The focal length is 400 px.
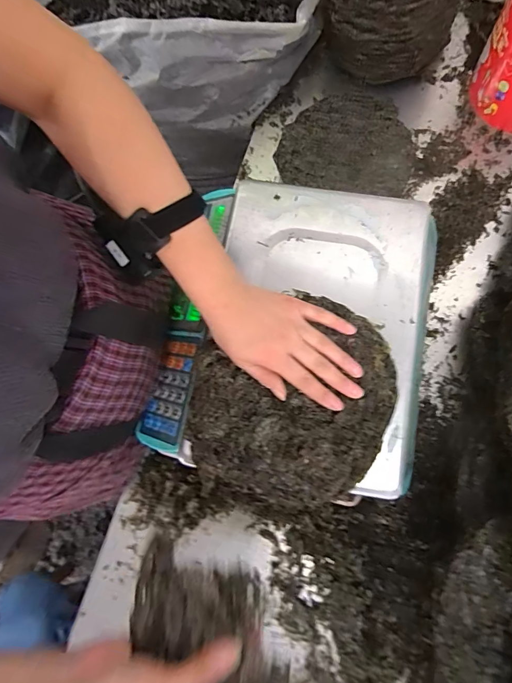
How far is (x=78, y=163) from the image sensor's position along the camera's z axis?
333 millimetres

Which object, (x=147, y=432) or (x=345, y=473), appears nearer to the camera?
(x=345, y=473)

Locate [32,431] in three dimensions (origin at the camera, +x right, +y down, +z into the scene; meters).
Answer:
(-0.141, 0.055, 0.307)

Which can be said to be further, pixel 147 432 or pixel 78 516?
pixel 78 516

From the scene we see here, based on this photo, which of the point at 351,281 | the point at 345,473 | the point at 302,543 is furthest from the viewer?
the point at 302,543

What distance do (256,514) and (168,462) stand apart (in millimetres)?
142

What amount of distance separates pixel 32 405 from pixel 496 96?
70.7 centimetres

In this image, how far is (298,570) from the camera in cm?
57.6

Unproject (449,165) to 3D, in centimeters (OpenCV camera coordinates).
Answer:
(32.7, -29.8, 58.4)

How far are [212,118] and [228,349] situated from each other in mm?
442

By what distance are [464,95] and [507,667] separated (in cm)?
77.7

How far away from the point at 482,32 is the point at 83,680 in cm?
97.4

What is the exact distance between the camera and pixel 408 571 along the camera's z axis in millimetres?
533

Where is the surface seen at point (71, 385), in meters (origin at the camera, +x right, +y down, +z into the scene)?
(-0.144, 0.031, 0.373)

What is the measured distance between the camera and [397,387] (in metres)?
0.398

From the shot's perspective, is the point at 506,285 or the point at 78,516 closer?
the point at 506,285

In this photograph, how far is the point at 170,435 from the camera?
495 millimetres

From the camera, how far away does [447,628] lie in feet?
1.301

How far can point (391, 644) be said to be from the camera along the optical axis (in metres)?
0.535

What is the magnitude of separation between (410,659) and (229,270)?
0.544 m

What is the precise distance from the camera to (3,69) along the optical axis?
0.267 meters

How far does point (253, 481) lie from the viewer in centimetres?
41.8

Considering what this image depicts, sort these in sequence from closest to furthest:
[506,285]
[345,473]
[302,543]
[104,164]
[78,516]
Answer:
[104,164] < [345,473] < [506,285] < [302,543] < [78,516]
